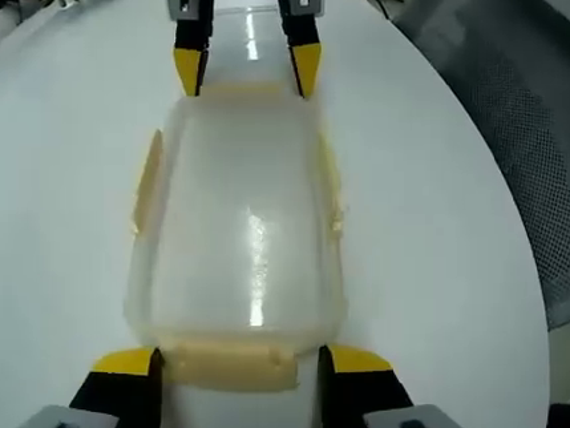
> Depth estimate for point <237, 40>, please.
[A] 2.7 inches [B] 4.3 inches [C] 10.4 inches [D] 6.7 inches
[C] 10.4 inches
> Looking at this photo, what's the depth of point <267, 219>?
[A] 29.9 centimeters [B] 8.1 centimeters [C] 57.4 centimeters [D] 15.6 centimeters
[D] 15.6 centimeters
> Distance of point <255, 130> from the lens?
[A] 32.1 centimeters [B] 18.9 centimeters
[B] 18.9 centimeters
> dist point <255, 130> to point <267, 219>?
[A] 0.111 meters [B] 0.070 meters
[B] 0.070 meters
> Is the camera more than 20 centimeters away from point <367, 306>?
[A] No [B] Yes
[A] No
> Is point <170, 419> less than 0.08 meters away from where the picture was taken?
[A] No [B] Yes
[A] No
